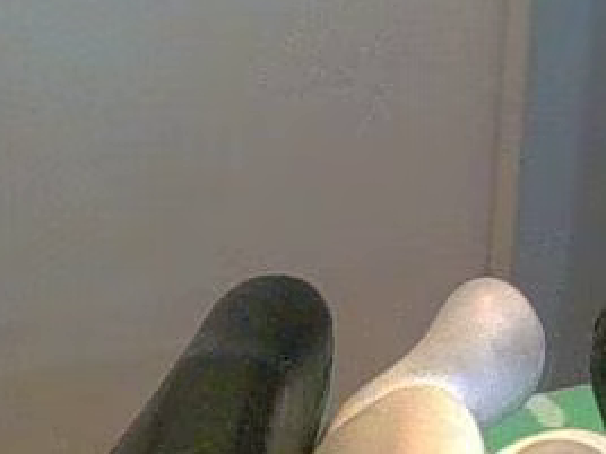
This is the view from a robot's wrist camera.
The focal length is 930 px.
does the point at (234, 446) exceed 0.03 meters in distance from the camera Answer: yes
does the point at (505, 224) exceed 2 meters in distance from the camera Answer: no
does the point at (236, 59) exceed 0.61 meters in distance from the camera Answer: yes
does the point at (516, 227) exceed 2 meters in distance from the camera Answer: no
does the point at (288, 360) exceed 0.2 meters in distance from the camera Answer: no
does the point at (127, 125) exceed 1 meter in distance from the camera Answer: no
